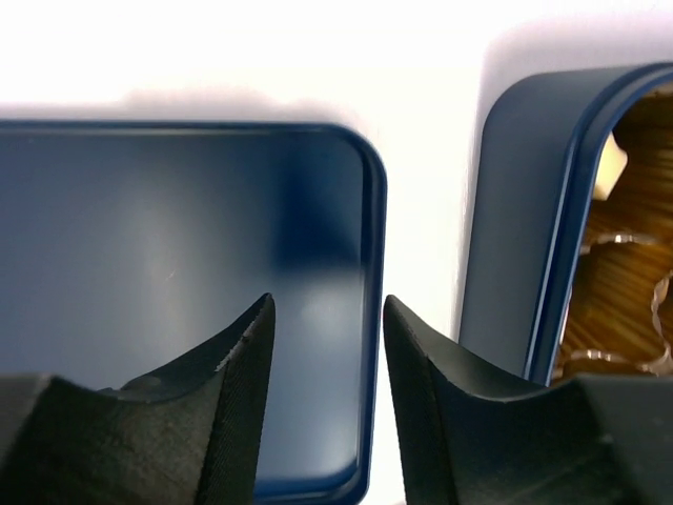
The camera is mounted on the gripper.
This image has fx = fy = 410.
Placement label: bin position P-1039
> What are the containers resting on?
A plain white surface
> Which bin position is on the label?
P-1039
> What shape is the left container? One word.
Rectangular
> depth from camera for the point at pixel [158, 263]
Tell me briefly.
Estimated at 16.0 cm.
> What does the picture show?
A dark two-fingered gripper is above two blue containers, one looking empty and the other holding a pale piece and a clear, twisted strand.
